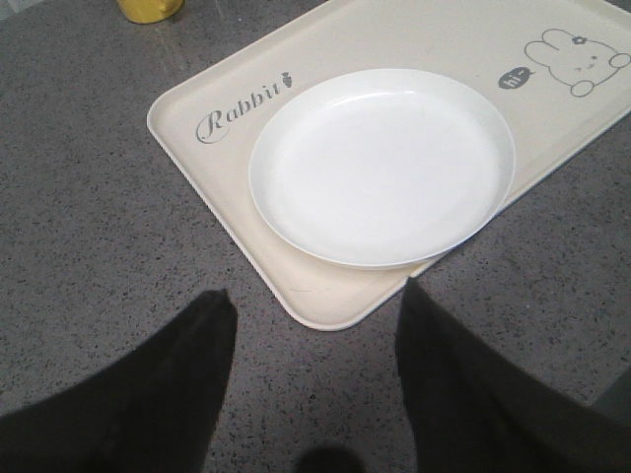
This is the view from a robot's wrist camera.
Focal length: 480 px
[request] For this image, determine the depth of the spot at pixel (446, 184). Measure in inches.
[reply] 13.5 in
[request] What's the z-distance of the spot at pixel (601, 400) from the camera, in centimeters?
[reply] 26.4 cm
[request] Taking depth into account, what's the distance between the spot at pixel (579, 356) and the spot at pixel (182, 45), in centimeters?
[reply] 42.9 cm
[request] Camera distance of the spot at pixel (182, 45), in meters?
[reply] 0.483 m
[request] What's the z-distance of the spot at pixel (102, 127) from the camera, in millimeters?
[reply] 432 mm
